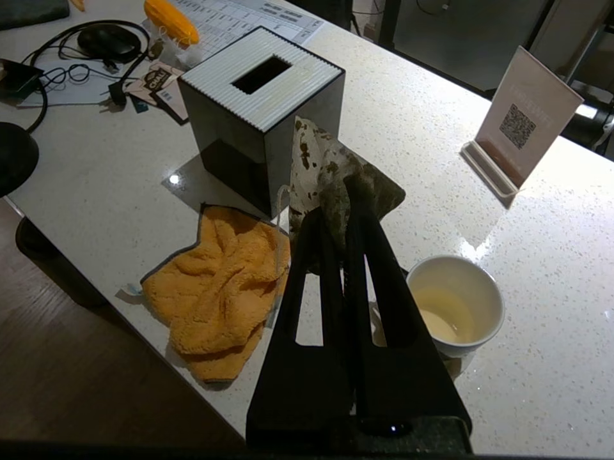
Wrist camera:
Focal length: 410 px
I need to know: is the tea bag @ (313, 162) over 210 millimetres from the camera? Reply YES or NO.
NO

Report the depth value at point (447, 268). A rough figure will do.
406 millimetres

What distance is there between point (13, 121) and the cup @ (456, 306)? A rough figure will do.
699 millimetres

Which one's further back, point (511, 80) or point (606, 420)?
point (511, 80)

